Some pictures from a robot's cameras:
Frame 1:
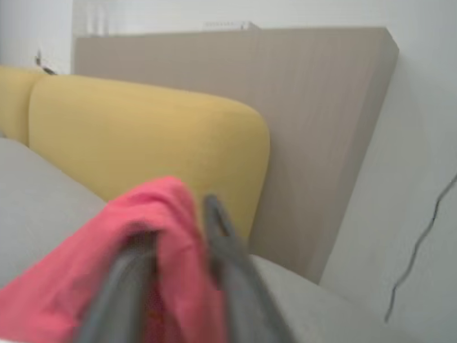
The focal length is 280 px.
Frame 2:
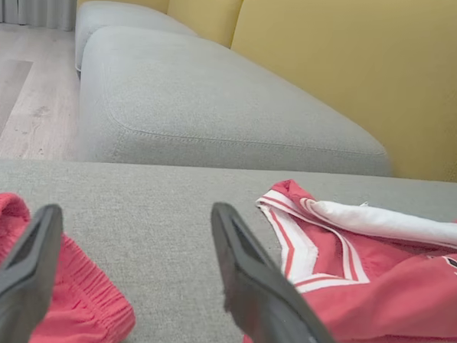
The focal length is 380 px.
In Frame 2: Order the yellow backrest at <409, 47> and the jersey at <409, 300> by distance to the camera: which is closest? The closer one is the jersey.
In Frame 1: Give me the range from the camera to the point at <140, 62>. About 1146 millimeters from the camera.
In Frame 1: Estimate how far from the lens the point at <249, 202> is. Looks like 787 millimeters.
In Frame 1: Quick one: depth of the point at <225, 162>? Estimated at 647 millimeters.
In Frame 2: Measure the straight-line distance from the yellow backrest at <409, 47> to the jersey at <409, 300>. Looks like 749 millimeters.
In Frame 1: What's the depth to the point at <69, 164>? Estimated at 954 millimeters.
